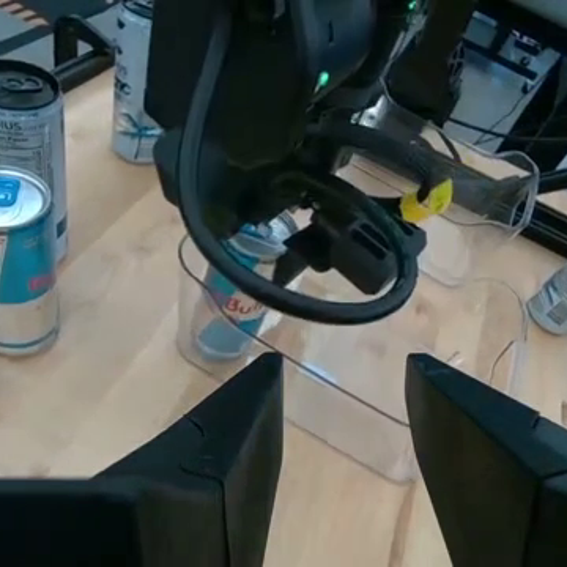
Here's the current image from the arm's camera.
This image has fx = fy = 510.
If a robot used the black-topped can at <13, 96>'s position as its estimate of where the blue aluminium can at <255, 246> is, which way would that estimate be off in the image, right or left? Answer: Left
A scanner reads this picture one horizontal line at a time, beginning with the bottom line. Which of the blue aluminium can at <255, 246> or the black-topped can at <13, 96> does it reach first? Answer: The blue aluminium can
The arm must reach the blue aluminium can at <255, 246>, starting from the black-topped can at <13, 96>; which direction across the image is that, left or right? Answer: Right
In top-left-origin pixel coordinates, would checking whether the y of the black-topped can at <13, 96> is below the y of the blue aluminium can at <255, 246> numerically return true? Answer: Yes
